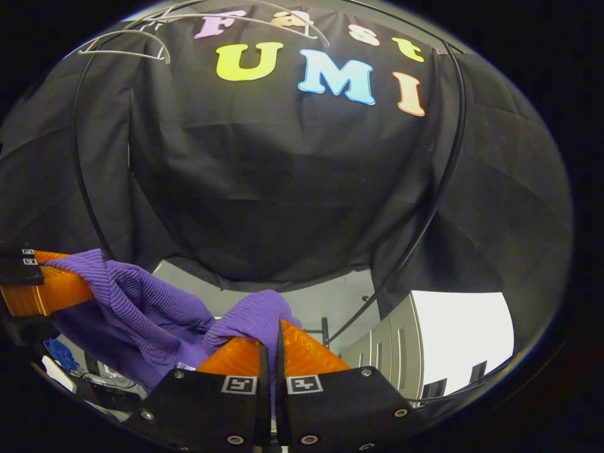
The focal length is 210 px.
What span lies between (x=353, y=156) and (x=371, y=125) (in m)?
0.190

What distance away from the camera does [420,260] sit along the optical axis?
935 mm

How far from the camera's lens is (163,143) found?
2.102 ft

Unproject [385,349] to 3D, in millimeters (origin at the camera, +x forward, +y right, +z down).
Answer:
(382, 224, 339)

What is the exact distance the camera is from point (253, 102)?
24.46 inches

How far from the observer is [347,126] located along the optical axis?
2.327ft

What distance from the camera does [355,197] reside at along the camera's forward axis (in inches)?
33.87

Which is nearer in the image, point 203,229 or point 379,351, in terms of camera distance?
point 379,351

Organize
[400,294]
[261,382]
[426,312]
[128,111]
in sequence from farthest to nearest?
[400,294]
[128,111]
[426,312]
[261,382]

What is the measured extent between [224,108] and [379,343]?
1029mm

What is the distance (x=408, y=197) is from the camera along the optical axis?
92.0 cm

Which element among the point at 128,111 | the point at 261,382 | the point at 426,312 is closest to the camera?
the point at 261,382

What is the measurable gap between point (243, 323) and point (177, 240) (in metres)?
0.940

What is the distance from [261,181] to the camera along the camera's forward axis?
745mm

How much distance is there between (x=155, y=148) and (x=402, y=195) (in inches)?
46.58

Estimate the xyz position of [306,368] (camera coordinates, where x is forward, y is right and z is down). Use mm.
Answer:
(73, 6, 75)

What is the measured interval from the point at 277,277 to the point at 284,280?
0.130 ft

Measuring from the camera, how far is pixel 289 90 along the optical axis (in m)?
0.613

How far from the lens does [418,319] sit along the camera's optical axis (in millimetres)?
329

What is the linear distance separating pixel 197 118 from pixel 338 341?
1247 mm

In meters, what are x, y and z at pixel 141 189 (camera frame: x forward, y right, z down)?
(0.718, -0.753, -0.214)

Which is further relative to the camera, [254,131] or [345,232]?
[345,232]

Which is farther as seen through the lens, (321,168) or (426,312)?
(321,168)
